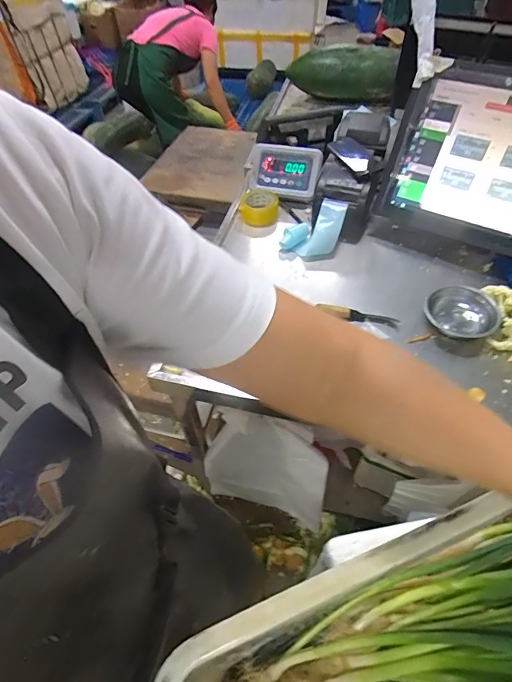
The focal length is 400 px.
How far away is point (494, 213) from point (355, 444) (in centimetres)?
65.1

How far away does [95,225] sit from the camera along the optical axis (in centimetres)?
19.0

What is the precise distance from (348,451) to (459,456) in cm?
82.4

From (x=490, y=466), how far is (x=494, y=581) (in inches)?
8.27

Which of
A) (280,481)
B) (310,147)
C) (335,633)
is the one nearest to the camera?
(335,633)

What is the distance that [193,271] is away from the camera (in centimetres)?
22.2

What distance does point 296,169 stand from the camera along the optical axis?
110.4 centimetres

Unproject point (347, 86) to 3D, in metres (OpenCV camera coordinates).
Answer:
(0.353, -0.982, 1.524)

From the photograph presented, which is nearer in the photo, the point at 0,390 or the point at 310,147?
the point at 0,390

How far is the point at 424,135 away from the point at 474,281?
34.8 centimetres

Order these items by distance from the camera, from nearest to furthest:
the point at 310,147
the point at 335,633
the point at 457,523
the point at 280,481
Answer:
the point at 457,523 → the point at 335,633 → the point at 280,481 → the point at 310,147

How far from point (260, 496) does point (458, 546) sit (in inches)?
28.88

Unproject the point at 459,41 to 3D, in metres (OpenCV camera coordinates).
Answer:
(0.516, -0.759, 1.002)

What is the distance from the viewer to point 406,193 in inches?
38.51

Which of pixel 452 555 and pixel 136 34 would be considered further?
pixel 136 34

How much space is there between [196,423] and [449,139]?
88.5 centimetres

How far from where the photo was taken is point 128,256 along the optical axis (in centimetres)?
20.3

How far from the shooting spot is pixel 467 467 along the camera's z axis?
304 mm

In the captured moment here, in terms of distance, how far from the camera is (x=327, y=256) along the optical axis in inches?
40.36

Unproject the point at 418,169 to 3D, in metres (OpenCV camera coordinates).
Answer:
(0.379, -0.401, 0.924)

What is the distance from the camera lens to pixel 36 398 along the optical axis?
0.182 metres

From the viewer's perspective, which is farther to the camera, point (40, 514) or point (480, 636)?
point (480, 636)

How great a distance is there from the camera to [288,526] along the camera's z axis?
132.0 cm
